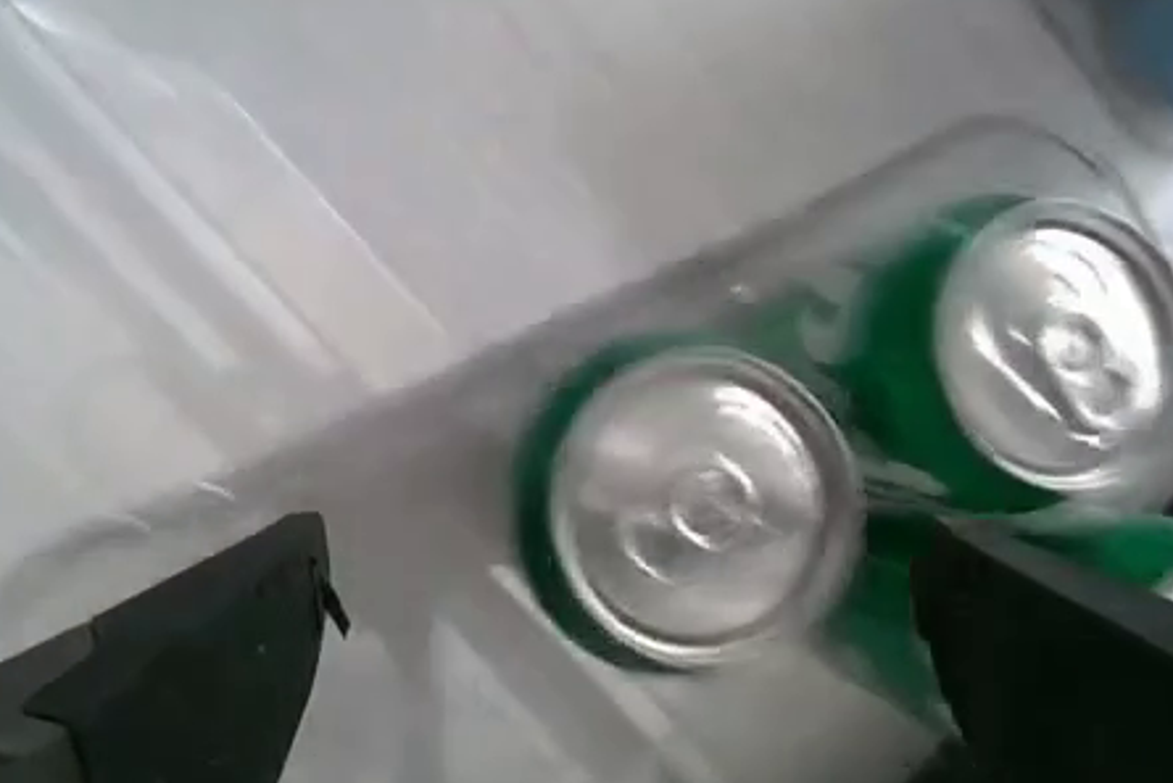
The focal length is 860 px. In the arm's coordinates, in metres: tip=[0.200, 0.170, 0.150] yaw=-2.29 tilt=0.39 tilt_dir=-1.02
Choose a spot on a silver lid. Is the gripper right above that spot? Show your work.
Silver lid: pixel (702, 494)
Where the gripper would land: (580, 511)
Gap right in the picture ~ 0.021 m
Gap up in the picture ~ 0.003 m
Picture right, in the arm's axes = (cos(yaw), sin(yaw)) = (cos(-2.29), sin(-2.29)) = (-0.659, -0.752)
Picture up, in the arm's axes = (-sin(yaw), cos(yaw)) = (0.752, -0.659)
Move = gap right * picture right + gap up * picture up = 0.021 * (-0.659, -0.752) + 0.003 * (0.752, -0.659) = (-0.012, -0.018) m
Target = tip + move = (0.200, 0.170) + (-0.012, -0.018) = (0.188, 0.152) m
Distance to move = sqrt((-0.012)**2 + (-0.018)**2) = 0.022 m
Lined up (within 0.02 m)? 0.022 >= 0.02, so no
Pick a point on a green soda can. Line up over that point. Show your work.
Green soda can: pixel (1008, 370)
Where the gripper would land: (580, 511)
Gap right in the picture ~ 0.082 m
Gap up in the picture ~ 0.025 m
Picture right, in the arm's axes = (cos(yaw), sin(yaw)) = (cos(-2.29), sin(-2.29)) = (-0.659, -0.752)
Picture up, in the arm's axes = (-sin(yaw), cos(yaw)) = (0.752, -0.659)
Move = gap right * picture right + gap up * picture up = 0.082 * (-0.659, -0.752) + 0.025 * (0.752, -0.659) = (-0.035, -0.078) m
Target = tip + move = (0.200, 0.170) + (-0.035, -0.078) = (0.165, 0.092) m
Distance to move = sqrt((-0.035)**2 + (-0.078)**2) = 0.085 m
Lined up to begin with (within 0.02 m)? 0.085 >= 0.02, so no
